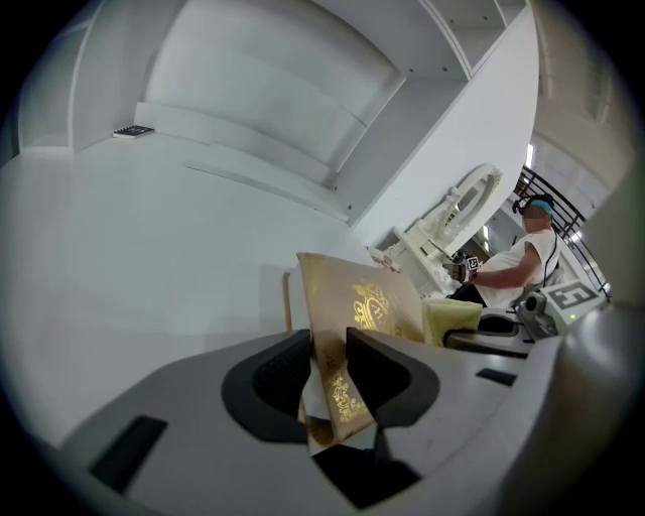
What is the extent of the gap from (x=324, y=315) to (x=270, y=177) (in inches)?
13.36

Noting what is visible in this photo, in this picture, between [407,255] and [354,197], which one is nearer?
[354,197]

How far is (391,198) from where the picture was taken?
37.1 cm

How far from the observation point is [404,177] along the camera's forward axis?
33.3 centimetres

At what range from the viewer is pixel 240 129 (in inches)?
12.55

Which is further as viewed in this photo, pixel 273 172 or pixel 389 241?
pixel 389 241

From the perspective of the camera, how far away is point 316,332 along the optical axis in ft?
0.330

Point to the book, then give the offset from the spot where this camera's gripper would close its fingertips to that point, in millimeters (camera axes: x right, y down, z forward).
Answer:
[359, 303], offset (26, -6, 34)

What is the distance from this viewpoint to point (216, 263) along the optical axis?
139mm

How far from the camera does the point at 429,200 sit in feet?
2.554

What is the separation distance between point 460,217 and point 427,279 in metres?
0.861

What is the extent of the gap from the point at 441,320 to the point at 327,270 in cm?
13.4

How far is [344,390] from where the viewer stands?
95 millimetres

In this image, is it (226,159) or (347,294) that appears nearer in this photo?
(347,294)

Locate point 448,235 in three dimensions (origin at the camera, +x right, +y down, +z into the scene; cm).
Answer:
(103.7, -17.3, 106.4)

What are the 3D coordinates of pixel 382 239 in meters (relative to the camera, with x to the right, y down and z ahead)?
(0.363, -0.105, 0.926)

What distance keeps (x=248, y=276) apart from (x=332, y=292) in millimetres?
90

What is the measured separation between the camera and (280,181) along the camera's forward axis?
0.342m
